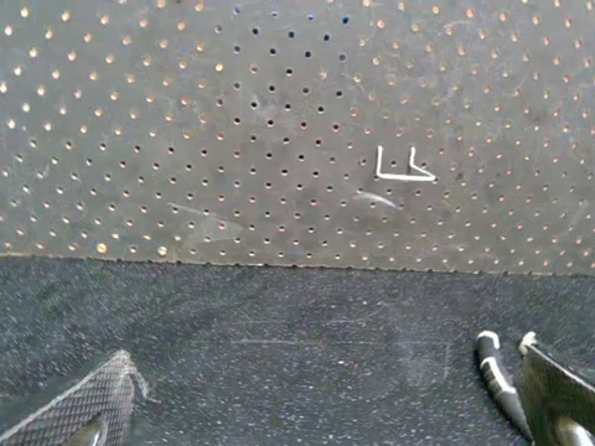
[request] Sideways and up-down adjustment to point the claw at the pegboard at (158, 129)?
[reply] 0.139 metres left and 0.001 metres up.
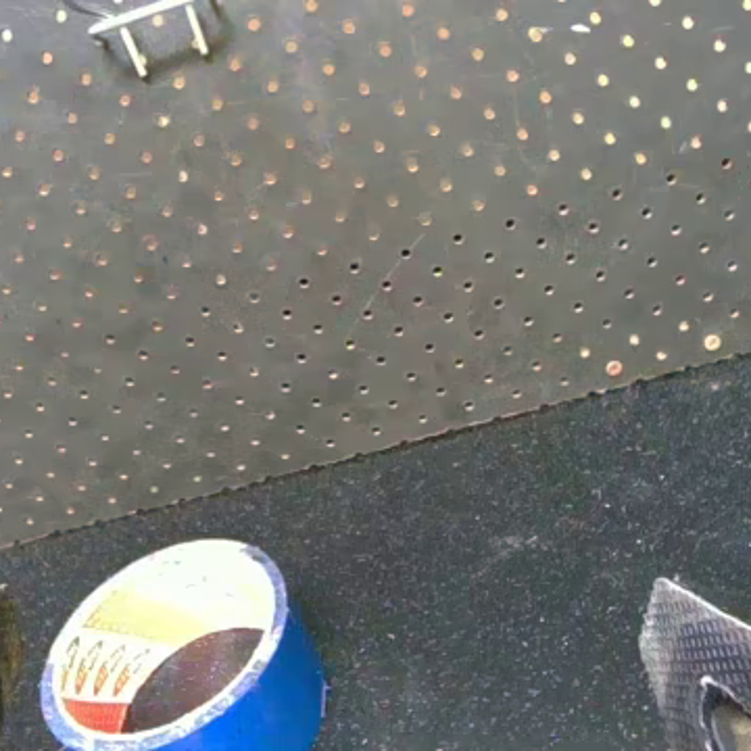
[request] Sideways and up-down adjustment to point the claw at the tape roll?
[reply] 0.067 metres left and 0.170 metres down.
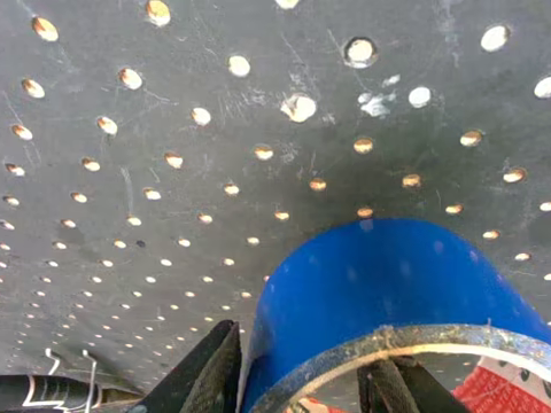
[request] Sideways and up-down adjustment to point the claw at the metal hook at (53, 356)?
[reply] 0.169 metres left and 0.134 metres down.
